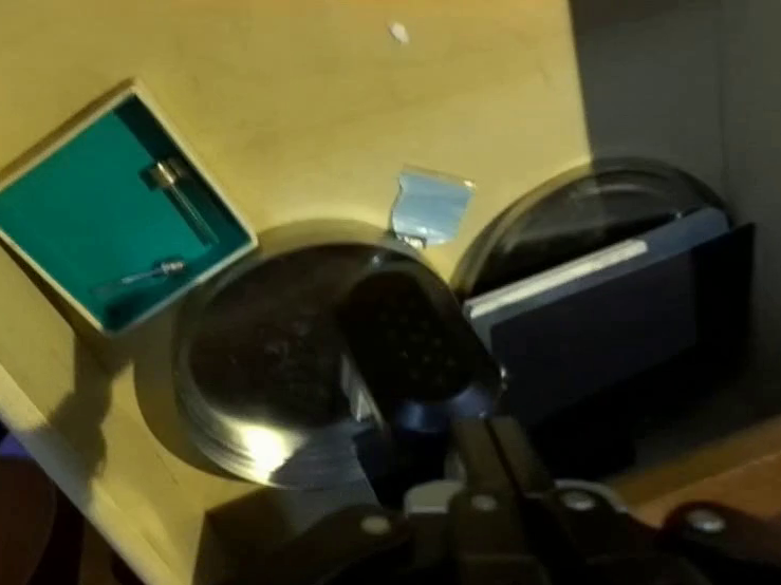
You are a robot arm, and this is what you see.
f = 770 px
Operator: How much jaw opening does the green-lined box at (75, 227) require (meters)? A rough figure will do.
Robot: Approximately 0.07 m
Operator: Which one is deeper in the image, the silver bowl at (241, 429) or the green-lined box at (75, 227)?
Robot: The silver bowl
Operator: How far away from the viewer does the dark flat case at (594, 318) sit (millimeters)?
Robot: Approximately 323 mm
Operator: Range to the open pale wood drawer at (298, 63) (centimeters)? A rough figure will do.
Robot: Approximately 28 cm
